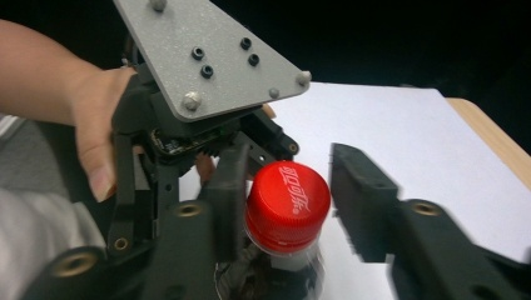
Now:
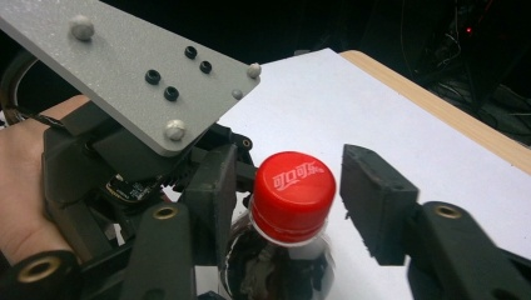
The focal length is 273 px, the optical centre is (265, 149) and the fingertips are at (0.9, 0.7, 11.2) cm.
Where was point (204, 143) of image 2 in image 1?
[255, 134]
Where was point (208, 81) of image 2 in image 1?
[250, 73]
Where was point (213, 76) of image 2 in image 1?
[257, 70]
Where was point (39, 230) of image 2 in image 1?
[101, 146]
